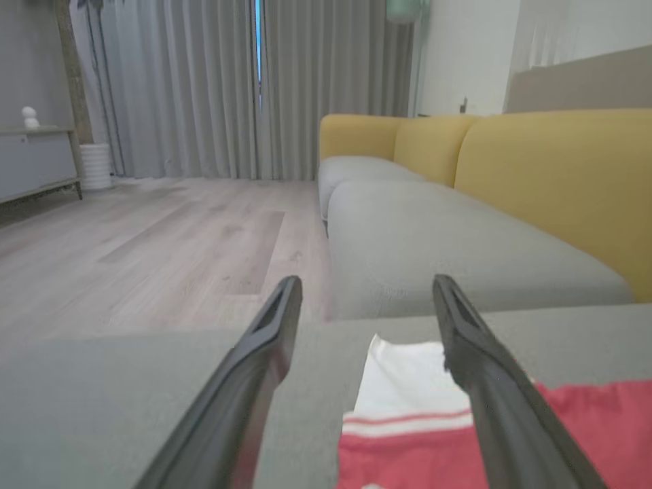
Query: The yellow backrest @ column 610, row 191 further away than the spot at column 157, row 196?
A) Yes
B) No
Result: B
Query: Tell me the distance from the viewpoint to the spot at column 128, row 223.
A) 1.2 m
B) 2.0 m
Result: B
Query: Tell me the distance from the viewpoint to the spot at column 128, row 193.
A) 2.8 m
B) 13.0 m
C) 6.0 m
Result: A
